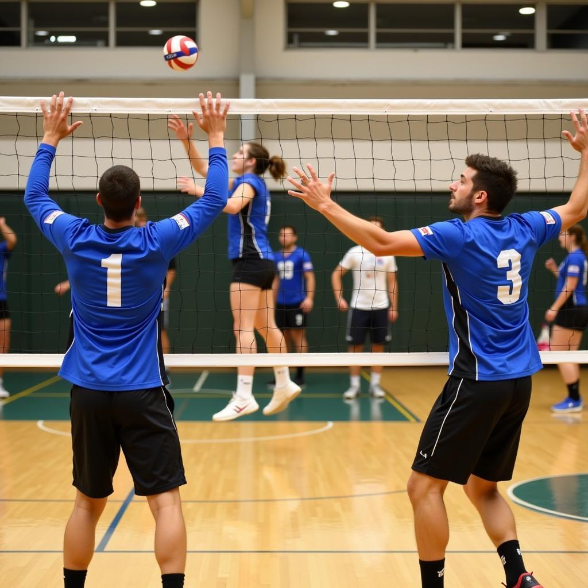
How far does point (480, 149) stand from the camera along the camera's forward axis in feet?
41.8

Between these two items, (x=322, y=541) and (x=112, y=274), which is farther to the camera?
(x=322, y=541)

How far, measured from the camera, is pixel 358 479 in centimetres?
561

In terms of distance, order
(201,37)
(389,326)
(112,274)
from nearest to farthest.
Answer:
(112,274) < (389,326) < (201,37)

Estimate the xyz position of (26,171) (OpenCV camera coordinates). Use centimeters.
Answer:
(-409, -187, 1134)

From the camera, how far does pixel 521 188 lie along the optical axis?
12.6 meters

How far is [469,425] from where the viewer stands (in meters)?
3.01

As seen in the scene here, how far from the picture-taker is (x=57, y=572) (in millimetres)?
3830

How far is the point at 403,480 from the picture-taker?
5613 millimetres

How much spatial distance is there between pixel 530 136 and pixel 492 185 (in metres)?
10.1

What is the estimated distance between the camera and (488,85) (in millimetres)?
12586

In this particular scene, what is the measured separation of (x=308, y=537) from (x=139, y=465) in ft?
5.85

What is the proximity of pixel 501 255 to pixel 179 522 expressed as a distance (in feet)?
5.53

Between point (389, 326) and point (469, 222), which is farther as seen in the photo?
point (389, 326)

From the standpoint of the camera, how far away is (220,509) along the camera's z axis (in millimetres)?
4941

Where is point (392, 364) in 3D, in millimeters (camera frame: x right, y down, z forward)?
(533, 384, 4012)

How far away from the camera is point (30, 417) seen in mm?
8180

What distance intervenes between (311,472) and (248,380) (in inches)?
38.5

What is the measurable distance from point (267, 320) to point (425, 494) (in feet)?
8.31

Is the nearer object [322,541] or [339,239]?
[322,541]

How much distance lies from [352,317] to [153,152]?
497 centimetres

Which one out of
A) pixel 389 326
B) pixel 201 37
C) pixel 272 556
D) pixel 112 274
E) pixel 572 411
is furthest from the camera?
pixel 201 37

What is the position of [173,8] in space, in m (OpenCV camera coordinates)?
(-2.08, -4.91, 12.76)
